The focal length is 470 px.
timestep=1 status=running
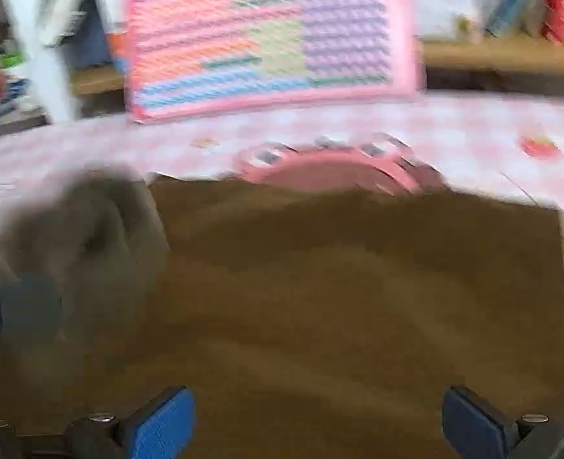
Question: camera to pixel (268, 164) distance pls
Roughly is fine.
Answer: The picture puts pixel (268, 164) at a depth of 399mm.

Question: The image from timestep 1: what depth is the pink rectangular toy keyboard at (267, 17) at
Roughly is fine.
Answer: The distance between the lens and the pink rectangular toy keyboard at (267, 17) is 471mm.

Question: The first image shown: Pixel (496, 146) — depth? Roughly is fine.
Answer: As far as I can tell, pixel (496, 146) is 375mm from the camera.

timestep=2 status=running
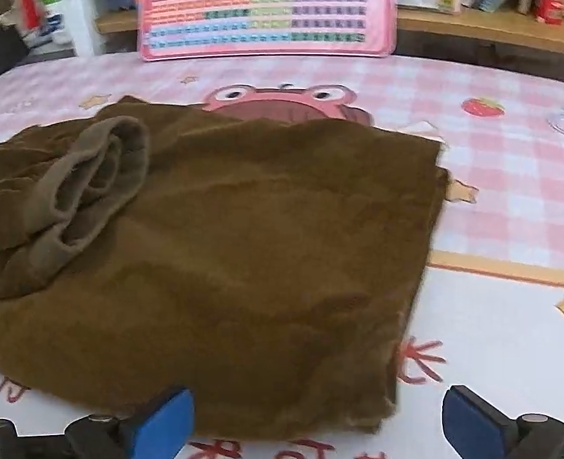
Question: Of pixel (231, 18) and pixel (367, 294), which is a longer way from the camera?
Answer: When pixel (231, 18) and pixel (367, 294) are compared by camera distance, the farther is pixel (231, 18).

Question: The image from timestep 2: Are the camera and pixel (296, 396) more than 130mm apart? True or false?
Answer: True

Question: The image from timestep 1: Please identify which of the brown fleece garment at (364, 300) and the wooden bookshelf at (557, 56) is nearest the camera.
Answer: For the brown fleece garment at (364, 300) versus the wooden bookshelf at (557, 56), closer to the camera is the brown fleece garment.

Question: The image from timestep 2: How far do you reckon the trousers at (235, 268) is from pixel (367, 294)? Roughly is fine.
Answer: Taking depth into account, the trousers at (235, 268) and pixel (367, 294) are 70mm apart.

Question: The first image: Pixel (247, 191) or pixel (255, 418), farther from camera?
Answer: Out of pixel (247, 191) and pixel (255, 418), the one further from the camera is pixel (247, 191).

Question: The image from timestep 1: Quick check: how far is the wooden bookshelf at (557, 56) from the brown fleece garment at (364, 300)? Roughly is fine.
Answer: The distance from the wooden bookshelf at (557, 56) to the brown fleece garment at (364, 300) is 404mm.

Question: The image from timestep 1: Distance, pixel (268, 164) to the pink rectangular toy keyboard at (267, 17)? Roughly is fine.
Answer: From pixel (268, 164) to the pink rectangular toy keyboard at (267, 17) it is 184mm.

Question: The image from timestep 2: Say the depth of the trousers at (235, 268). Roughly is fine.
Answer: The trousers at (235, 268) are at a depth of 247mm.

